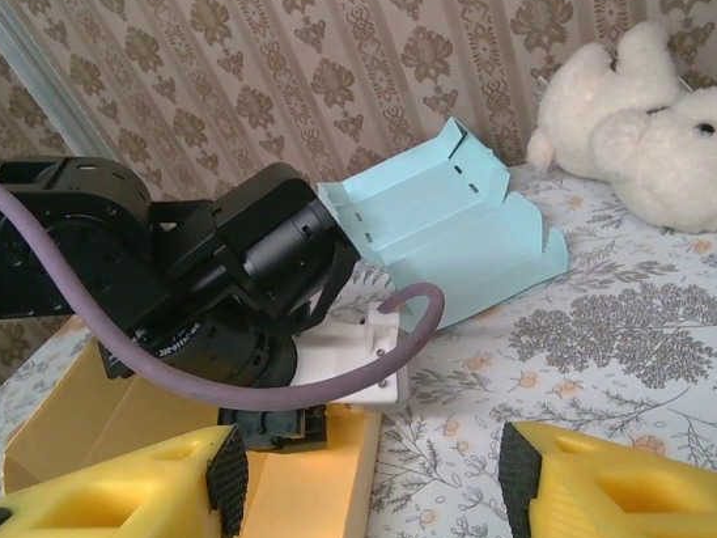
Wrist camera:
Query: Which sits closer to the camera, the orange box at <298, 508> or the spot at pixel <403, 166>, in this frame?
Result: orange box at <298, 508>
Query: If you stretched a string from the orange box at <298, 508> straight to the spot at pixel <403, 166>, how long would it be? (in millimeters)
Result: 455
Query: What's the depth to the spot at pixel <323, 217>? (in millimeters)
Result: 260
Query: Give the depth of the spot at pixel <12, 83> relative to the camera. (in millimeters)
Result: 832
Query: Find the distance between the spot at pixel <191, 139> and the camera. (in millimeters)
Result: 858
